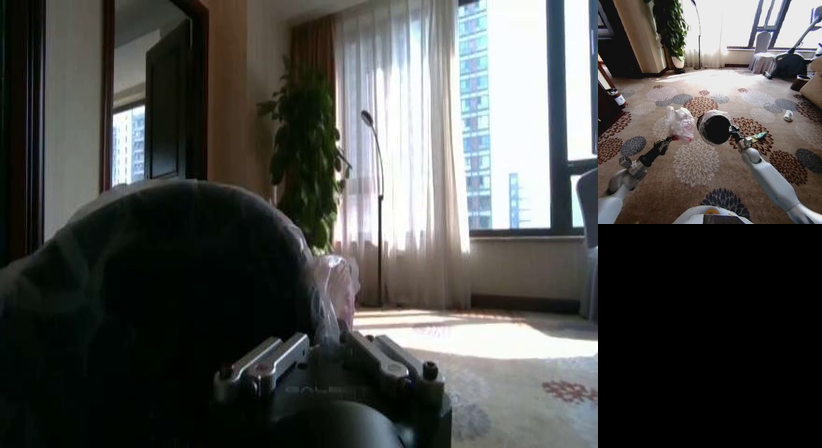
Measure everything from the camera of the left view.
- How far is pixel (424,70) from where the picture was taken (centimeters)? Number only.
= 289.1
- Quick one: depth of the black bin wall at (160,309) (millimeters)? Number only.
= 212
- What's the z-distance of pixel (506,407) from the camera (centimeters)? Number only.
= 107.5
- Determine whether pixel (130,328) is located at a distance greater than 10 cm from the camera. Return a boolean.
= True
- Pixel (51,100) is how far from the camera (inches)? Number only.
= 61.6
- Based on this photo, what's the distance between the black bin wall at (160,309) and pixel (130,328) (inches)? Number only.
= 0.8
